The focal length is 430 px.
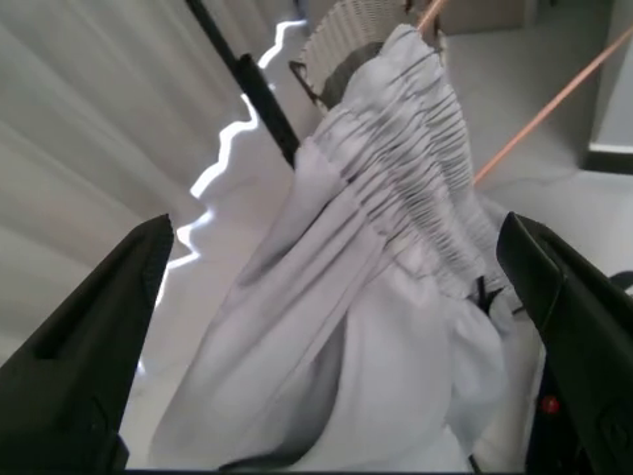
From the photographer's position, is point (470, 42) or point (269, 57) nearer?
point (470, 42)

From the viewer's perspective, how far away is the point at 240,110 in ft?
5.584

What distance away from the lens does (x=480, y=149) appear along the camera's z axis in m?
1.315

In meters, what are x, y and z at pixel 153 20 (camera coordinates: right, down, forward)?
(-0.484, -0.648, 1.245)

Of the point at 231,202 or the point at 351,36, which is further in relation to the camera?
the point at 231,202

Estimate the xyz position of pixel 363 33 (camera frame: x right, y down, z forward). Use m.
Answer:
(0.137, -0.588, 1.230)

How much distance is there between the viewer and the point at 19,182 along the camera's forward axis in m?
1.009

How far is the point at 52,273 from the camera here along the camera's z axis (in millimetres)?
1140

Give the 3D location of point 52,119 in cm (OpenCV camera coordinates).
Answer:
(-66.8, -29.9, 104.6)

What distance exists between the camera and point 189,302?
144.6cm

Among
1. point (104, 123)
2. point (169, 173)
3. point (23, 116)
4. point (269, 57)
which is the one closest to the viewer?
point (23, 116)

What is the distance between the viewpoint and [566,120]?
1.277 meters

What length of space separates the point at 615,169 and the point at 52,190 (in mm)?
1494

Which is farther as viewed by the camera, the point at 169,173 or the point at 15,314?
the point at 169,173

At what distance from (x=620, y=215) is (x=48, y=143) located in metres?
1.482

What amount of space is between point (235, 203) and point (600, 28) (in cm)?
133.6

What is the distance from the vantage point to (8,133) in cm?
95.9

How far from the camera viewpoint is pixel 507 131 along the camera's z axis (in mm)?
1324

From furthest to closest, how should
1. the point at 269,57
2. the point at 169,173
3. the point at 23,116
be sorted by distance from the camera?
1. the point at 269,57
2. the point at 169,173
3. the point at 23,116

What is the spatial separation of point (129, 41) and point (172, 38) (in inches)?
6.26

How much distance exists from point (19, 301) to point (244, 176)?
33.21 inches

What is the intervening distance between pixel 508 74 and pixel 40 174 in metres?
1.431

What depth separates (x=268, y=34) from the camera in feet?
5.932
